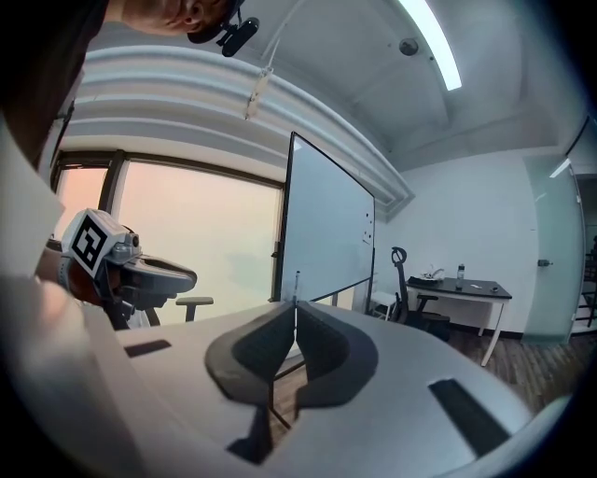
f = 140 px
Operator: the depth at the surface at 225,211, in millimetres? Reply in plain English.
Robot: Along the camera's viewing axis, the surface at 225,211 is 1211 mm out.
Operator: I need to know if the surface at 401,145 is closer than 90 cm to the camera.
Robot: nope
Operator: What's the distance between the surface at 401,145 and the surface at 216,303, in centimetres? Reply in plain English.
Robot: The distance of the surface at 401,145 from the surface at 216,303 is about 371.4 cm.
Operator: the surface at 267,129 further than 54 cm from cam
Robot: yep
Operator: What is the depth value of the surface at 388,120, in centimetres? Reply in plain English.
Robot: The estimated depth of the surface at 388,120 from the camera is 177.4 cm.
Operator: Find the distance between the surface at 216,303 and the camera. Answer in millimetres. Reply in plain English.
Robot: The camera is separated from the surface at 216,303 by 1119 mm.
